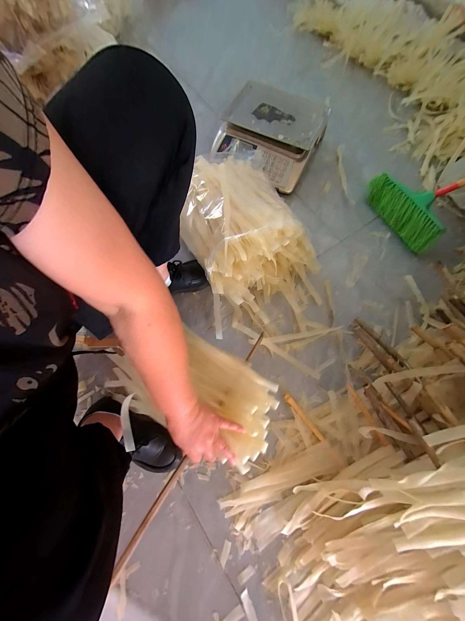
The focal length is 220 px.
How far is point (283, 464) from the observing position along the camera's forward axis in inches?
20.66

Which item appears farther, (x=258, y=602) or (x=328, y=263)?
(x=328, y=263)

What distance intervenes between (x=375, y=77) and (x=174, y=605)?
6.338 ft

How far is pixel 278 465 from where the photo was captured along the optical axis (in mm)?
524

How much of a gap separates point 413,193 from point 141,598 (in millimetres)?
1243

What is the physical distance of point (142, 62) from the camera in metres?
0.281

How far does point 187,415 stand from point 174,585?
424 mm

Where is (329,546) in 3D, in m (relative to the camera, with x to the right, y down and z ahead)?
(0.202, 0.491, 0.451)

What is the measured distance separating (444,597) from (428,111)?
1.490 metres

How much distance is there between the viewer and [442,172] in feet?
2.670

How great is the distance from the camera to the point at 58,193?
152mm

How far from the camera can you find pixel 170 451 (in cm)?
50.5

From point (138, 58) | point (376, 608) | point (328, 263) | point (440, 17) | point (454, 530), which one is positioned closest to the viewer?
point (138, 58)

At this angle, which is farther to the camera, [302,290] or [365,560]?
[302,290]

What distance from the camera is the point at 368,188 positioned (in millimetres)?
764

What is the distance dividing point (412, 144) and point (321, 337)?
0.901 meters

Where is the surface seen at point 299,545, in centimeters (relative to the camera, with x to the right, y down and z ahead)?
(14.9, 52.0, 48.1)

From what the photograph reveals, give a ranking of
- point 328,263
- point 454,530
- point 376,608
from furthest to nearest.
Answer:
1. point 328,263
2. point 376,608
3. point 454,530

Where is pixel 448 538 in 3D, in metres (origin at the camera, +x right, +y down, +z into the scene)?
(0.365, 0.384, 0.367)

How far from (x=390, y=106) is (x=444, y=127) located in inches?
9.00

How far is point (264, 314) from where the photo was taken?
24.60 inches

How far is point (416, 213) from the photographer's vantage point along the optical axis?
68.3 cm
